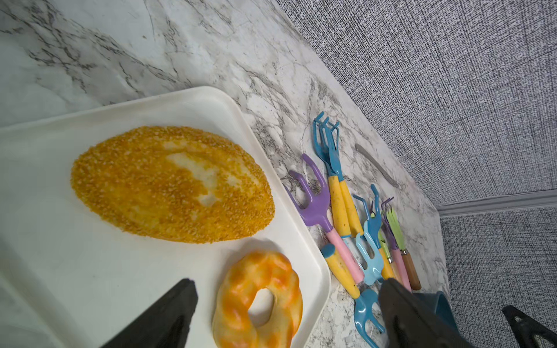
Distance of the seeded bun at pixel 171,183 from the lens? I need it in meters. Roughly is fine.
Depth: 0.14 meters.
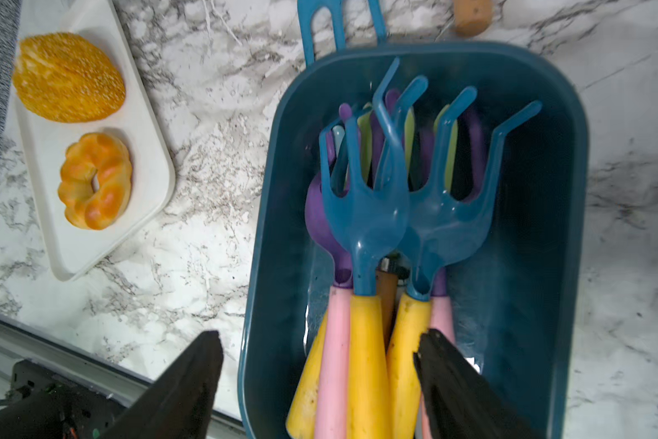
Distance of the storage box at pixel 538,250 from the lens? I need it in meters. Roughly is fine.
Depth: 0.15 meters.
